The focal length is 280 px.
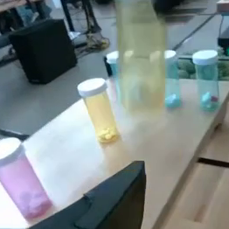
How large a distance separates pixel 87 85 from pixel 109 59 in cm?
7.5

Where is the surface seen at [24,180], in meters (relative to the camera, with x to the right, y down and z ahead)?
(-0.063, 0.048, 0.224)

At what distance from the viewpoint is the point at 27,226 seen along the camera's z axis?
0.232m

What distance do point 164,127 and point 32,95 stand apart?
3.020 meters

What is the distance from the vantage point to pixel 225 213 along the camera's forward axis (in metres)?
0.348

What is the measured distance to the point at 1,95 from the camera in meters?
3.382

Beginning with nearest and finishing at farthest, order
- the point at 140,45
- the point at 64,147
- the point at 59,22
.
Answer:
1. the point at 140,45
2. the point at 64,147
3. the point at 59,22

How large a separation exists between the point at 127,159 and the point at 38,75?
10.554 feet

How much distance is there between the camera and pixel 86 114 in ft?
1.217

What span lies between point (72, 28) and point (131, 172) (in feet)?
15.394

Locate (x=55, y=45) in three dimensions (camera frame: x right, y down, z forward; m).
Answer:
(-0.625, -0.759, 3.408)

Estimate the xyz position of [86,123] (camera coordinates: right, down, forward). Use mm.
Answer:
(-31, 11, 348)

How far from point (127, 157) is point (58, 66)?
330.2 centimetres

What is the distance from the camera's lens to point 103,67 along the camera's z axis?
343.9cm

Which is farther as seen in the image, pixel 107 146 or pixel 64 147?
pixel 64 147

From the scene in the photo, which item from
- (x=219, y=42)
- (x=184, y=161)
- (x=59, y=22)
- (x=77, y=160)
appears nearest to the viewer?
(x=184, y=161)

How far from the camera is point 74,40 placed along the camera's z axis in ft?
13.777

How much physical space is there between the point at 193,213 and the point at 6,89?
3416mm

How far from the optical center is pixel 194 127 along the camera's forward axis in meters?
0.281

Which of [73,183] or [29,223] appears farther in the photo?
[73,183]

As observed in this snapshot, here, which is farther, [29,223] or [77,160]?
[77,160]

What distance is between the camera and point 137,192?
0.288 ft

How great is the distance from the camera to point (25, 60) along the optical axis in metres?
3.330
